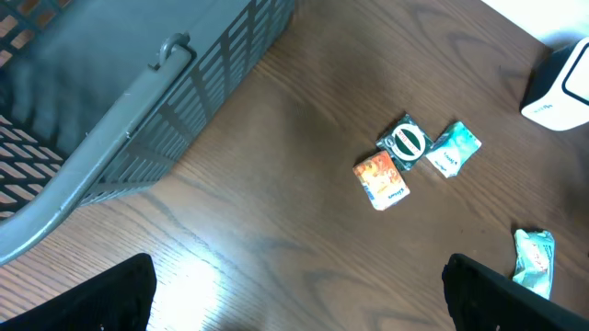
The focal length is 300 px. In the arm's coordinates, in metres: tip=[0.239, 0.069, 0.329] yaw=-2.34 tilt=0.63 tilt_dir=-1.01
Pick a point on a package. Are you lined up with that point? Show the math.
Package: at (377, 173)
Going straight down, the gripper lands at: (255, 224)
Gap right in the image ≈ 0.171 m
Gap up in the image ≈ 0.074 m
Image right, in the arm's axes = (cos(yaw), sin(yaw)) = (cos(-2.34), sin(-2.34)) = (-0.696, -0.718)
Image up, in the arm's axes = (-sin(yaw), cos(yaw)) = (0.718, -0.696)
Move = gap right * image right + gap up * image up = 0.171 * (-0.696, -0.718) + 0.074 * (0.718, -0.696) = (-0.066, -0.174) m
New position = tip + move = (0.239, 0.069) + (-0.066, -0.174) = (0.173, -0.105) m
Distance to move = sqrt((-0.066)^2 + (-0.174)^2) = 0.186 m
Lined up (within 0.02 m)? 0.186 >= 0.02, so no
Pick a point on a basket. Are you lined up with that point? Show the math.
Basket: at (86, 155)
Going straight down, the gripper lands at: (255, 224)
Gap right in the image ≈ -0.105 m
Gap up in the image ≈ 0.049 m
Image right, in the arm's axes = (cos(yaw), sin(yaw)) = (cos(-2.34), sin(-2.34)) = (-0.696, -0.718)
Image up, in the arm's axes = (-sin(yaw), cos(yaw)) = (0.718, -0.696)
Move = gap right * image right + gap up * image up = -0.105 * (-0.696, -0.718) + 0.049 * (0.718, -0.696) = (0.108, 0.041) m
New position = tip + move = (0.239, 0.069) + (0.108, 0.041) = (0.347, 0.110) m
Distance to move = sqrt(0.108^2 + 0.041^2) = 0.116 m
Lined up (within 0.02 m)? 0.116 >= 0.02, so no
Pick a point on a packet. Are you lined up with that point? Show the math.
Packet: at (456, 145)
Going straight down, the gripper lands at: (255, 224)
Gap right in the image ≈ 0.299 m
Gap up in the image ≈ 0.118 m
Image right, in the arm's axes = (cos(yaw), sin(yaw)) = (cos(-2.34), sin(-2.34)) = (-0.696, -0.718)
Image up, in the arm's axes = (-sin(yaw), cos(yaw)) = (0.718, -0.696)
Move = gap right * image right + gap up * image up = 0.299 * (-0.696, -0.718) + 0.118 * (0.718, -0.696) = (-0.123, -0.297) m
New position = tip + move = (0.239, 0.069) + (-0.123, -0.297) = (0.116, -0.228) m
Distance to move = sqrt((-0.123)^2 + (-0.297)^2) = 0.321 m
Lined up (within 0.02 m)? 0.321 >= 0.02, so no
